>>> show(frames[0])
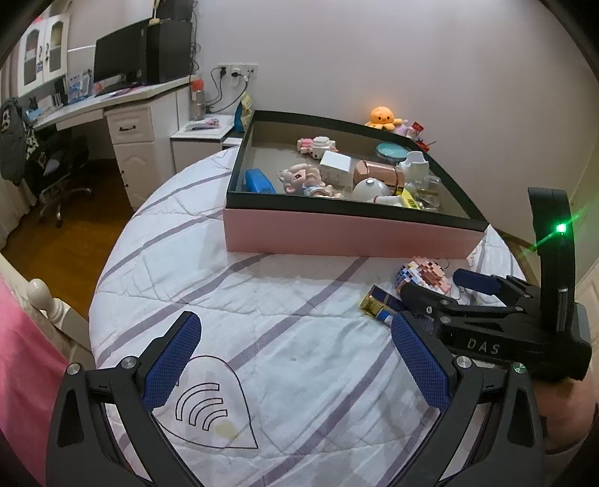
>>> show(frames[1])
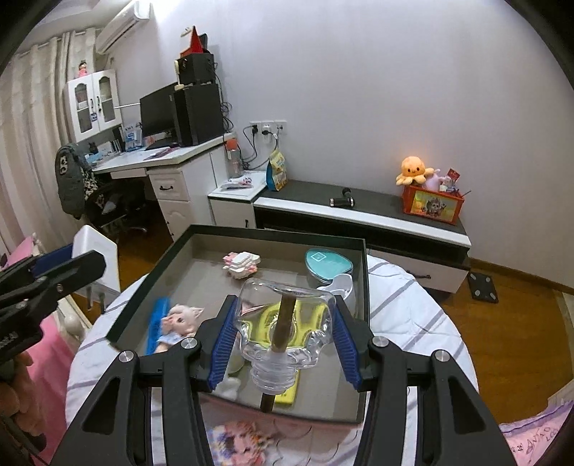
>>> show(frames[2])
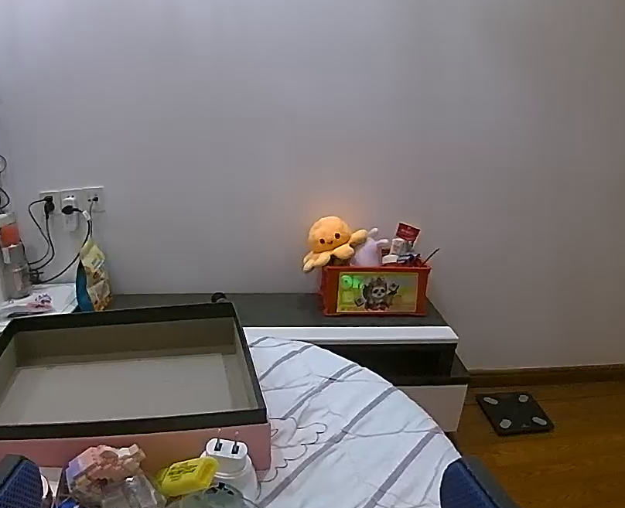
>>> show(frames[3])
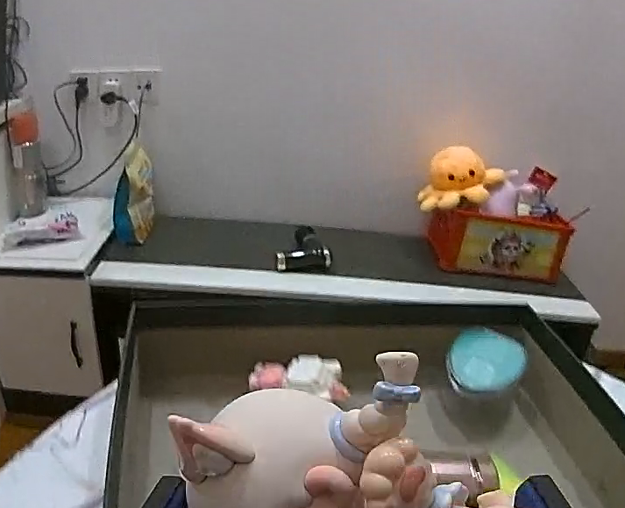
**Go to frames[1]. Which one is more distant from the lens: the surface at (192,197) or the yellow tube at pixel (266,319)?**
surface at (192,197)

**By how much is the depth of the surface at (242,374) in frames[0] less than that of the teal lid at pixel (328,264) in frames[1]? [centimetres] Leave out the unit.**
16.0

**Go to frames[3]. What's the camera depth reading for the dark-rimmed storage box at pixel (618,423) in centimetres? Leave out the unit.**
26.4

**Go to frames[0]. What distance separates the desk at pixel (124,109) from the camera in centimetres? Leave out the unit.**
70.1

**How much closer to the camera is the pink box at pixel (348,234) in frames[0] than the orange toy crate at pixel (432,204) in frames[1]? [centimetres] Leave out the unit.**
73.0

